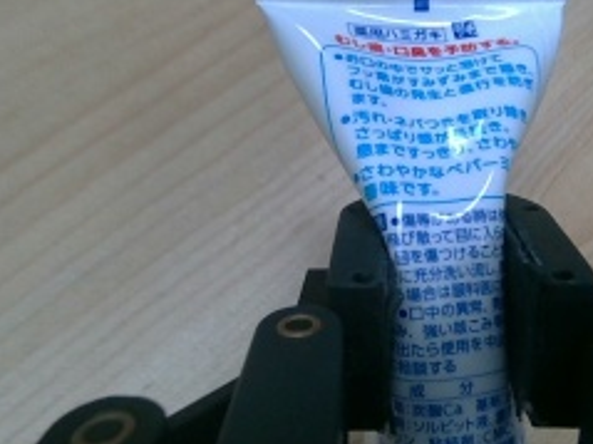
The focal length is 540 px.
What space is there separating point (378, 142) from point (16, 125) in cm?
14.3

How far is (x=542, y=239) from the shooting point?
0.266 ft

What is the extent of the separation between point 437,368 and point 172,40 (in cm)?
15.3

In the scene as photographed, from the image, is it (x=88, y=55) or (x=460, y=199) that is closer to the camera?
(x=460, y=199)

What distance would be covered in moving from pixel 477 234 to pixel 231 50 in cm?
13.2

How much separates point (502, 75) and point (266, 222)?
9.9 centimetres

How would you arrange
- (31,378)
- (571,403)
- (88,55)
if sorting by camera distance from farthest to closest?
(88,55) > (31,378) > (571,403)

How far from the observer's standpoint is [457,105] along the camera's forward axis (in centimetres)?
8.9

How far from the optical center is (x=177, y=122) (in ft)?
0.606

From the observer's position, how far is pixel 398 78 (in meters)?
0.091

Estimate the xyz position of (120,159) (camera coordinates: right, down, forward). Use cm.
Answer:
(-5.5, -2.0, 18.2)

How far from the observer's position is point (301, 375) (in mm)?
63

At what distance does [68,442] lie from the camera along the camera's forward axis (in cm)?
6.0

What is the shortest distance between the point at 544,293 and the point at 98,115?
158mm

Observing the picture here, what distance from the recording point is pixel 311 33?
95 millimetres

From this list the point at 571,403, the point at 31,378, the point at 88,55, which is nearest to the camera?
the point at 571,403

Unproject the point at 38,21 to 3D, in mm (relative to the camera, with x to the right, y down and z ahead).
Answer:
(-87, -69, 198)

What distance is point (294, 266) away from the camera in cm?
16.9

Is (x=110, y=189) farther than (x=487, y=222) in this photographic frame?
Yes

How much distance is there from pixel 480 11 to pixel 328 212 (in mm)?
91

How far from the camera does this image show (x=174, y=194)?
178 mm

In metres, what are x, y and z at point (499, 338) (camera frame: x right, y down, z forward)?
(0.034, 0.019, 0.086)
